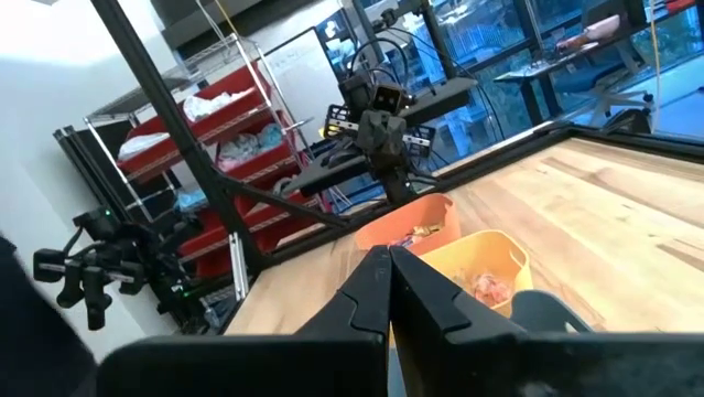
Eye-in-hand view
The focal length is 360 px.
Depth comparison between pixel <131, 33> and pixel <210, 117>: which is farther? Answer: Pixel <210, 117>.
the depth at pixel <353, 261>? Answer: 2.1 feet.
Check whether the distance from the camera to pixel <500, 21> is below 5.7 feet. Reply YES or NO. Answer: NO.
what is distance between pixel <228, 233> and pixel <353, 261> Answer: 1.0 feet.
Is pixel <228, 233> or is pixel <665, 82> the farther one from the camera? Answer: Pixel <665, 82>.
Using depth, how far is pixel <210, 117> from pixel <665, 82>? Answer: 12.1 feet.
Along the viewing direction, how far away is pixel <76, 149>? Answer: 7.9 feet.
